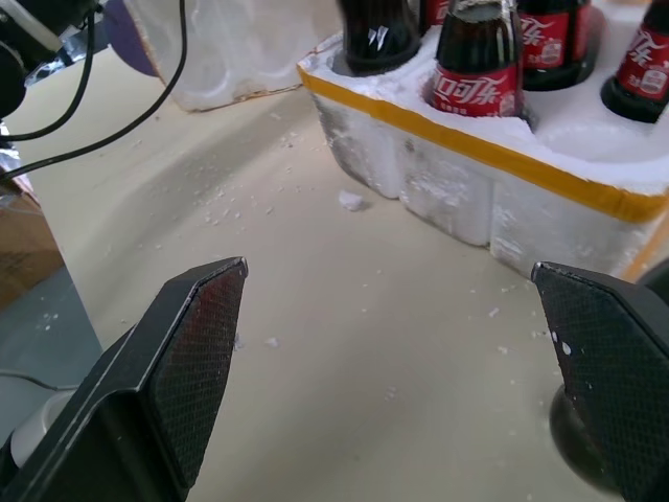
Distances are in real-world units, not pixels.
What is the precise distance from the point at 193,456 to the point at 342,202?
0.292 meters

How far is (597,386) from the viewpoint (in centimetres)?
7.5

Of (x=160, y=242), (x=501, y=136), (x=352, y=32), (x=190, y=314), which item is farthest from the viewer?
(x=160, y=242)

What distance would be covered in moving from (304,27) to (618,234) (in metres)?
0.386

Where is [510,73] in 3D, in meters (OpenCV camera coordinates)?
(0.098, -0.096, 0.221)

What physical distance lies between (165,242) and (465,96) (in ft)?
0.906

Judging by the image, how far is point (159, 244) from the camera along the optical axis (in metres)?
0.370

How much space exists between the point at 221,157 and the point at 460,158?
0.287 m

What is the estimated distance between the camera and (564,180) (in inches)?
7.28

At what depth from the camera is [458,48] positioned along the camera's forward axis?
0.216 meters

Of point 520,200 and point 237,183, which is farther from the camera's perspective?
point 237,183

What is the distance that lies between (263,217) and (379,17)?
180mm

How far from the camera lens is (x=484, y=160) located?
216 mm

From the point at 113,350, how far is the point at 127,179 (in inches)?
17.46

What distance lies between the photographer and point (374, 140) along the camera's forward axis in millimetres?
287

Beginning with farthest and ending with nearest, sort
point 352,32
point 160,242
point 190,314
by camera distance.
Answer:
point 160,242 > point 352,32 > point 190,314

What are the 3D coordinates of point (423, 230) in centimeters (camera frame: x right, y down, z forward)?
(7.1, -1.5, 31.1)

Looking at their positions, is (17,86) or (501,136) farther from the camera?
(17,86)

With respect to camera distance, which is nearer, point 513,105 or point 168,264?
point 513,105

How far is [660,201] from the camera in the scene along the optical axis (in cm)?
16.4

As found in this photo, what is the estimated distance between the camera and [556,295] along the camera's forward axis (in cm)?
9.2

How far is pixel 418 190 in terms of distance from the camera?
289mm

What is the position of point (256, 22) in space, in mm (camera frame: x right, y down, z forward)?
(-78, -242, 435)
